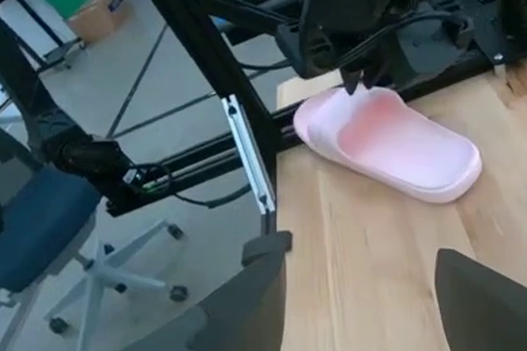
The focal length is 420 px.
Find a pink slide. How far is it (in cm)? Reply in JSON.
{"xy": [363, 129], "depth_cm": 47.3}
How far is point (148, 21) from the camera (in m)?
4.99
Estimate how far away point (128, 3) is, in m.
5.67
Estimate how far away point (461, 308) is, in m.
0.09
